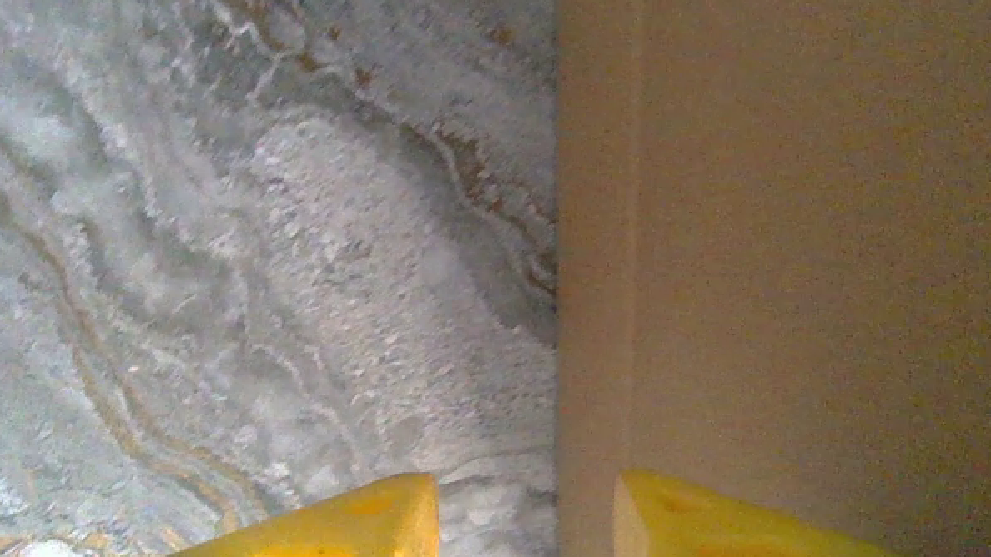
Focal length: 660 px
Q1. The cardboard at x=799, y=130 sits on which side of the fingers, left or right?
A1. Right.

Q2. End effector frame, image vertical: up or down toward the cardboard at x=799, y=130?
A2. Up.

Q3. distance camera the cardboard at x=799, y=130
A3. About 11.0 cm.

